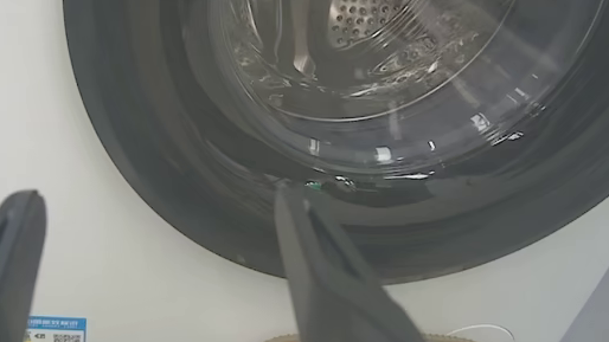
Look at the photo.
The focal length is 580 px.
The distance of the surface at <74, 288> from the surface at <24, 161> is about 13.6 cm.
Comparing the surface at <24, 161> with the surface at <120, 309>, the object at greater depth is the surface at <120, 309>.
For the surface at <507, 251> versus the surface at <187, 36>, the deeper object is the surface at <507, 251>.
